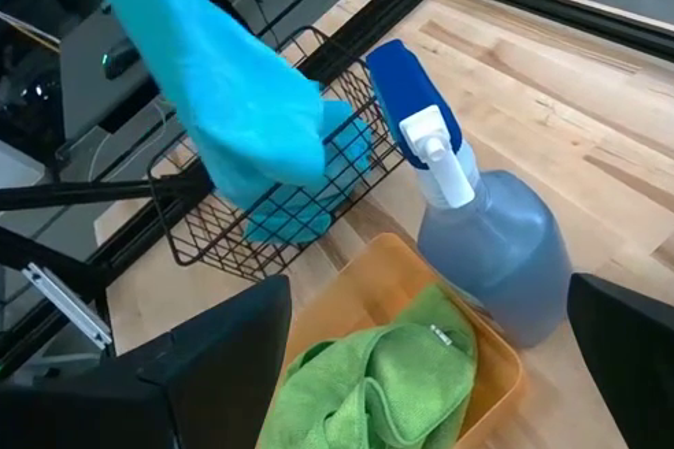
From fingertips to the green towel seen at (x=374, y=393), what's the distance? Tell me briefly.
25.0 centimeters.
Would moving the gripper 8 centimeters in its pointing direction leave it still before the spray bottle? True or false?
True
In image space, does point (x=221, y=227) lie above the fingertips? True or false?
True.
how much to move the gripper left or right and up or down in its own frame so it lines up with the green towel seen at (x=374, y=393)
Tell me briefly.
Go 2.6 centimeters to the left and 18.3 centimeters down.
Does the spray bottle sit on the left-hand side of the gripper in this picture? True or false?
False
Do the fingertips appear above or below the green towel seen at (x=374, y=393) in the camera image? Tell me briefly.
In the camera image, the fingertips are above the green towel seen at (x=374, y=393).
